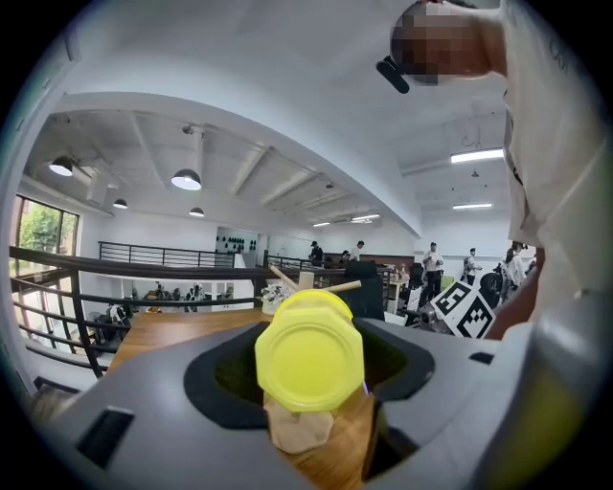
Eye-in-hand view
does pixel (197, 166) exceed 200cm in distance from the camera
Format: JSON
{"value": true}
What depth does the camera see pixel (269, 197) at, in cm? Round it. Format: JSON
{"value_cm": 614}
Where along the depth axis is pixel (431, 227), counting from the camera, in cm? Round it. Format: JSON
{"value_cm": 426}
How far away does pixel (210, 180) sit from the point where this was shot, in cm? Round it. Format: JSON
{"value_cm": 477}
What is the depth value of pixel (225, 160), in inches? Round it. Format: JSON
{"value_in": 147}
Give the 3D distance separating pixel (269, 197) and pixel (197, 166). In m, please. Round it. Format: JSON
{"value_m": 3.19}
